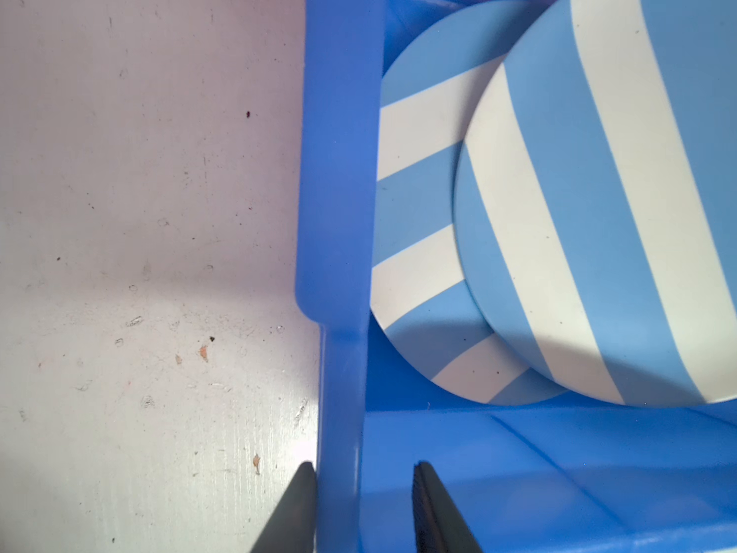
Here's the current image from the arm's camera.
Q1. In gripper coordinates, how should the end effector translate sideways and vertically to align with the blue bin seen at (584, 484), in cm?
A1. right by 10 cm; down by 5 cm

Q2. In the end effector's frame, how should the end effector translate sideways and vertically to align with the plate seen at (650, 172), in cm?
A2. right by 13 cm; up by 6 cm

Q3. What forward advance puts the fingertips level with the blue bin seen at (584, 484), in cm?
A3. 3 cm

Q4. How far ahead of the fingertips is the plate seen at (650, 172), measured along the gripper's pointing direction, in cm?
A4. 10 cm

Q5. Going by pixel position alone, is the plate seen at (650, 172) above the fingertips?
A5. yes

